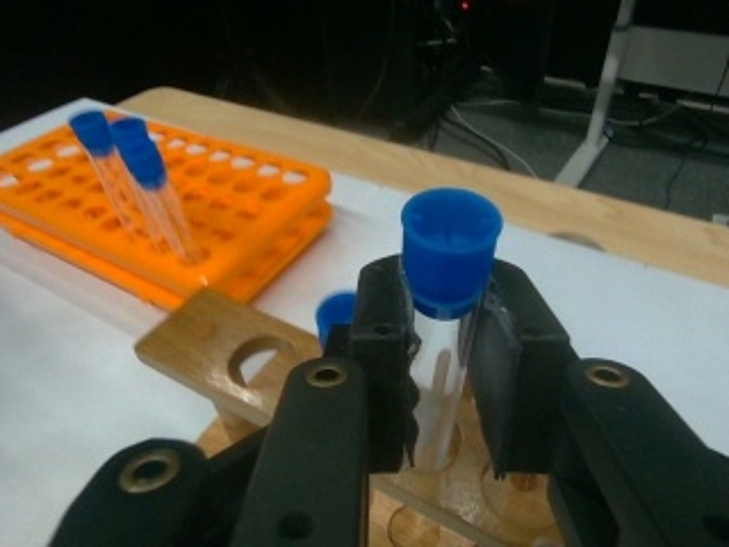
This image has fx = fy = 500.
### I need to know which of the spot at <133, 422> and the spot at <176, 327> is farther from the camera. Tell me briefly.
Farther: the spot at <133, 422>

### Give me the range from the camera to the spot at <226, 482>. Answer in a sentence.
It's about 6.3 centimeters away.

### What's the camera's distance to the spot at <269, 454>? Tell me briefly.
Estimated at 5.5 centimeters.

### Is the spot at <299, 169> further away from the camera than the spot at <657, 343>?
Yep

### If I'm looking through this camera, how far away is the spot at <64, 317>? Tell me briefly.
31.5 centimeters.

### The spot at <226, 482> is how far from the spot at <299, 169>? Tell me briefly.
Straight line: 28.6 centimeters.

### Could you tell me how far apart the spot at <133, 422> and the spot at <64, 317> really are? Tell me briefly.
Around 10.4 centimeters, point to point.

